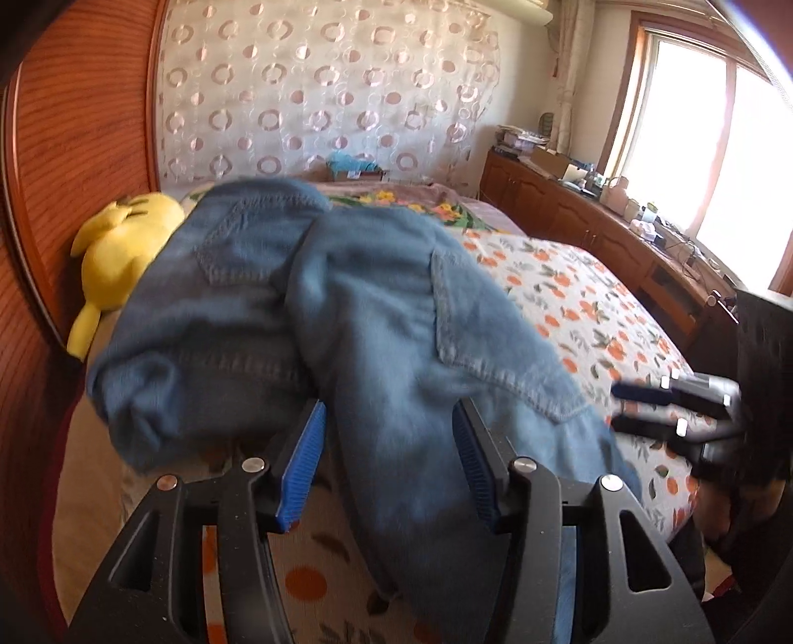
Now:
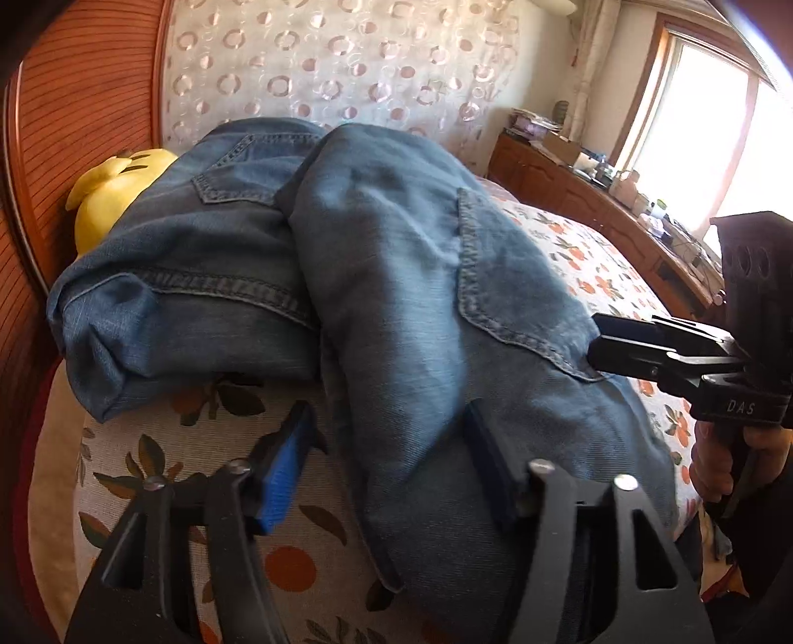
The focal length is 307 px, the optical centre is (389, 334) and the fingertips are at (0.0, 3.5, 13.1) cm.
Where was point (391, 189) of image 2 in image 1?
[368, 268]
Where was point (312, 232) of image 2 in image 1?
[304, 317]
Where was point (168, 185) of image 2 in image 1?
[174, 258]
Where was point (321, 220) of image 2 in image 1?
[310, 308]
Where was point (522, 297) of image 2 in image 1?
[496, 343]
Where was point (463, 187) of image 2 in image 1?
[435, 250]
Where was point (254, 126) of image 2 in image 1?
[247, 188]
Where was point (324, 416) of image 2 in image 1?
[326, 461]
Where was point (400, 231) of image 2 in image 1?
[378, 304]
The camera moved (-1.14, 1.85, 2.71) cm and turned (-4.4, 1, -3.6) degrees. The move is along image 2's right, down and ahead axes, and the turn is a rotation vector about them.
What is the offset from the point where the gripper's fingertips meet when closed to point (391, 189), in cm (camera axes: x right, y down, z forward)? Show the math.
Match in image 1: (368, 268)
Lens distortion: too large to triangulate
Depth by eye ≈ 12.9 cm
Right of the camera ≈ 0.1 cm
Down from the camera ≈ -6.6 cm
From the fingertips = (right, down, depth) - fingertips = (0.1, -6.6, 12.9) - (0.0, 3.5, 13.1) = (0.1, -10.1, -0.2) cm
Between the fingers? no
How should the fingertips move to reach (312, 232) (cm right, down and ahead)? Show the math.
Match in image 1: (304, 317)
Lens distortion: too large to triangulate
Depth by eye ≈ 11.4 cm
Right of the camera ≈ -3.0 cm
Down from the camera ≈ -4.0 cm
From the fingertips = (right, down, depth) - fingertips = (-3.0, -4.0, 11.4) - (0.0, 3.5, 13.1) = (-3.0, -7.5, -1.7) cm
Between the fingers? no
